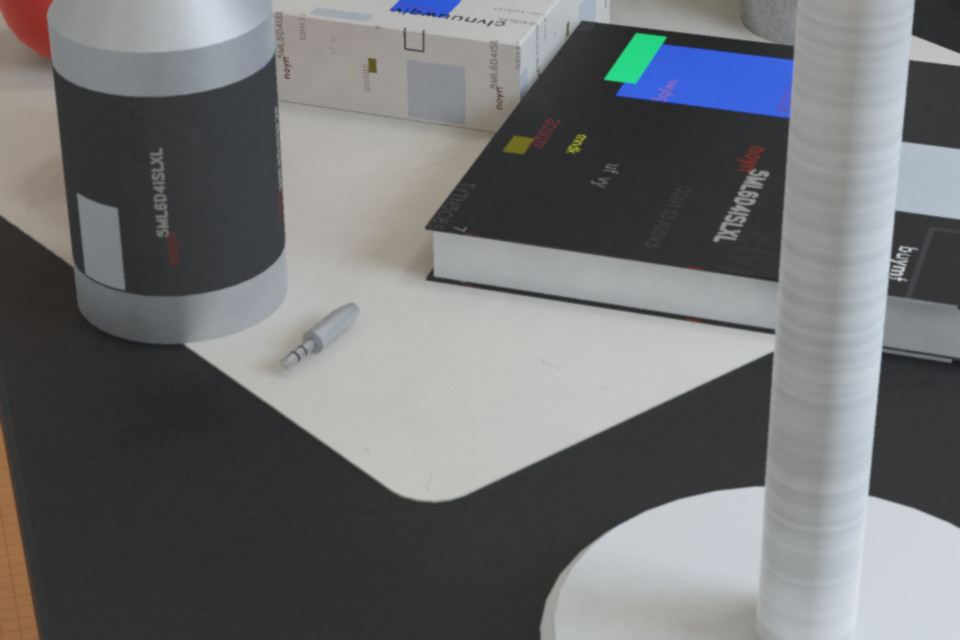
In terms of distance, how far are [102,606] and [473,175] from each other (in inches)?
8.13

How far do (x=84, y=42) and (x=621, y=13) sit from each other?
29.2 centimetres

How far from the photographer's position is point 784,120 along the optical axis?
71.5cm

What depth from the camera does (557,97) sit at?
731 millimetres

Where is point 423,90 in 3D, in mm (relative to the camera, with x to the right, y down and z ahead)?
(-19, -75, 750)

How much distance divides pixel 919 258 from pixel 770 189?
0.186ft

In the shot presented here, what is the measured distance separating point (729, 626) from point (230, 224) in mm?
195

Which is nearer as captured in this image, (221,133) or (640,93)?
(221,133)

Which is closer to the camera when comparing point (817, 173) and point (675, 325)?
point (817, 173)

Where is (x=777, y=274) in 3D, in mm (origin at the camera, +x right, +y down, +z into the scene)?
(82, -12, 628)

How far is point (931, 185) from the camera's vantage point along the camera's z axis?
0.68m

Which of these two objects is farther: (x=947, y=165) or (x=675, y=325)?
(x=947, y=165)

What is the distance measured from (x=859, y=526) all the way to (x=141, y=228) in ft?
0.75

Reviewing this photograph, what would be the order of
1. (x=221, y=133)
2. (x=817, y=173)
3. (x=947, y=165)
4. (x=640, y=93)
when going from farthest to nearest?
(x=640, y=93) > (x=947, y=165) > (x=221, y=133) > (x=817, y=173)

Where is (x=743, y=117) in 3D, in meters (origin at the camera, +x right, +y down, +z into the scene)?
(0.082, -0.063, 0.717)

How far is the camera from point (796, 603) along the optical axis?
483mm

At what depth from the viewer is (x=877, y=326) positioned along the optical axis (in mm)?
453

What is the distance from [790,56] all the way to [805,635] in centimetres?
31.4

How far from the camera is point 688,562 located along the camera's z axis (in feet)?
1.70

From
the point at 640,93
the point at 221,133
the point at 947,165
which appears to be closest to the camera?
the point at 221,133

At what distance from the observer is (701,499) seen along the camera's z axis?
1.776 feet

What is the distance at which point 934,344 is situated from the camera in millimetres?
622

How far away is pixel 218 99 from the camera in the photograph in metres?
0.60
